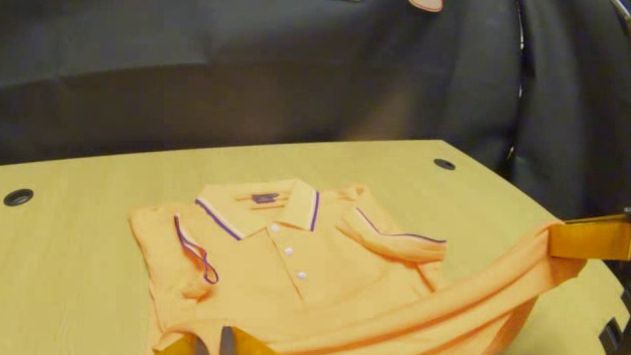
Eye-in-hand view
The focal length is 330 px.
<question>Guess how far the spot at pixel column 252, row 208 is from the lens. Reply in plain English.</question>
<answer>46.3 cm.</answer>
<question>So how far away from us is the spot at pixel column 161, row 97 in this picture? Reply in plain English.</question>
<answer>Somewhere near 58.8 cm.</answer>
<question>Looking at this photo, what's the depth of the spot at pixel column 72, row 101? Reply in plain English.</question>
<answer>The spot at pixel column 72, row 101 sits about 51.0 cm away.</answer>
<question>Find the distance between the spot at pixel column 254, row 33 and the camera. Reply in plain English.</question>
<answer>I'd say 60.1 cm.</answer>
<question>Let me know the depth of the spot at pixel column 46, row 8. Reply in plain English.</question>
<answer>I'd estimate 39.6 cm.</answer>
